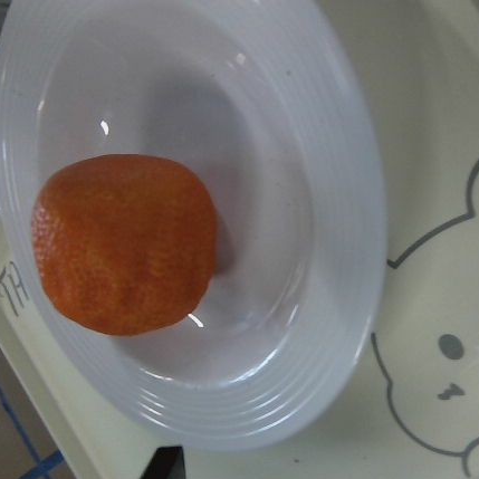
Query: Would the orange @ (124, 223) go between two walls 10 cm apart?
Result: yes
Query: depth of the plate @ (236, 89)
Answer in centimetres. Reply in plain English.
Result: The range from the camera to the plate @ (236, 89) is 21 cm.
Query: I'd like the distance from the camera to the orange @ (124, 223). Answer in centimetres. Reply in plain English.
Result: The orange @ (124, 223) is at a depth of 20 cm.
